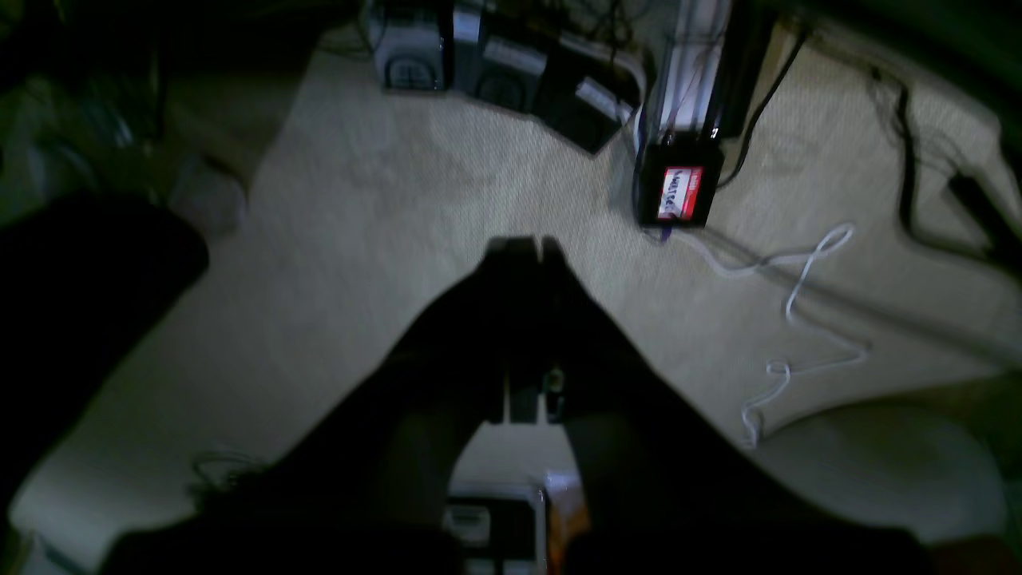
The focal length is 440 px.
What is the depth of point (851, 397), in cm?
104.6
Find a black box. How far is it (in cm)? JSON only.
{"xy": [678, 192], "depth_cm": 62.6}
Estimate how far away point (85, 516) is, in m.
1.227
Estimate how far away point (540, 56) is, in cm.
52.5
